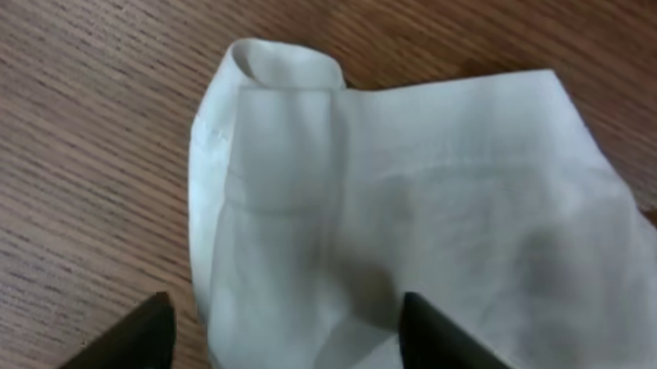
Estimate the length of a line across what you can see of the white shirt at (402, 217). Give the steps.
Physical size ≈ 12.3 cm
Edges: (188, 217), (643, 217)
Size in the image = 643 − 188 = 455 px
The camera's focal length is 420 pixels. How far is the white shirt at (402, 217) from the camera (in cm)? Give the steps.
Distance = focal length × physical size ÷ size in the image = 420 × 12.3 ÷ 455 = 11.4 cm
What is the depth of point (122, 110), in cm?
10.5
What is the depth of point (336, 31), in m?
0.104
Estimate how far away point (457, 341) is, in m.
0.069
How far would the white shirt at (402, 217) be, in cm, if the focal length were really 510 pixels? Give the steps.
Distance = focal length × physical size ÷ size in the image = 510 × 12.3 ÷ 455 = 13.8 cm
